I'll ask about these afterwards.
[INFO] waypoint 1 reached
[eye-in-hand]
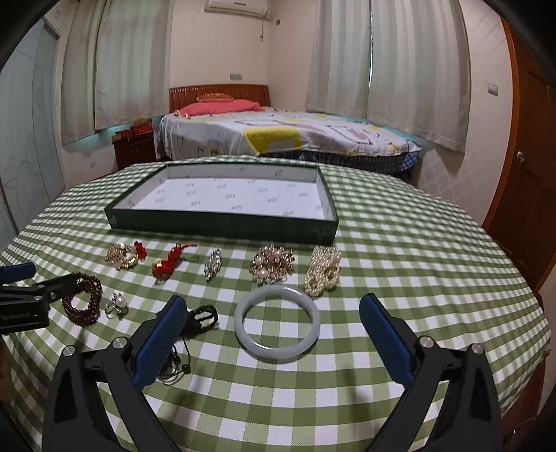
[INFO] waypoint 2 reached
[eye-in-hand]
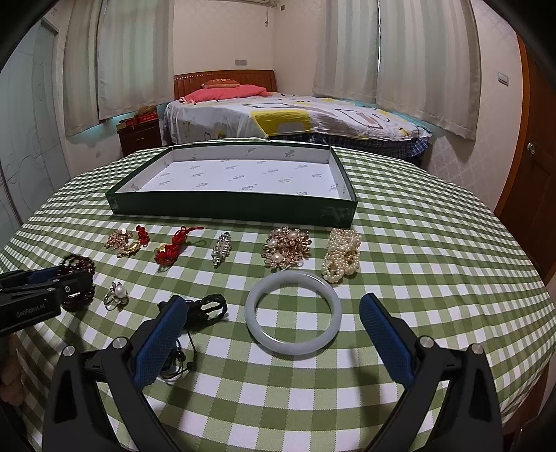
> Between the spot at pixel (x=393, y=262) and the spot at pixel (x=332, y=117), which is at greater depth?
spot at pixel (x=332, y=117)
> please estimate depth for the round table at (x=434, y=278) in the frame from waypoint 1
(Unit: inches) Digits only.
8
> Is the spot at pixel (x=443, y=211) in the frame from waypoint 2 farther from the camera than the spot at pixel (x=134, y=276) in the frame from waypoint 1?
Yes.
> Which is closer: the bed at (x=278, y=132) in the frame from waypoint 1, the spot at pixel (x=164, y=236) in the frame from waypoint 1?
spot at pixel (x=164, y=236) in the frame from waypoint 1
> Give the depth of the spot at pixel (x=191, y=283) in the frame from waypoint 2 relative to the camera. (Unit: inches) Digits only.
7
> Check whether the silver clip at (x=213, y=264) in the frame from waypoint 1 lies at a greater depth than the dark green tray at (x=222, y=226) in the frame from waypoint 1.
No.
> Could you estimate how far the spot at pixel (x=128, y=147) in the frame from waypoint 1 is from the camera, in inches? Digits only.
65
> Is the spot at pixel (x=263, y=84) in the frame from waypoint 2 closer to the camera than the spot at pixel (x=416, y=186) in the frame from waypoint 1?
No.
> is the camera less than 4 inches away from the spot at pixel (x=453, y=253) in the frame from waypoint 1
No.
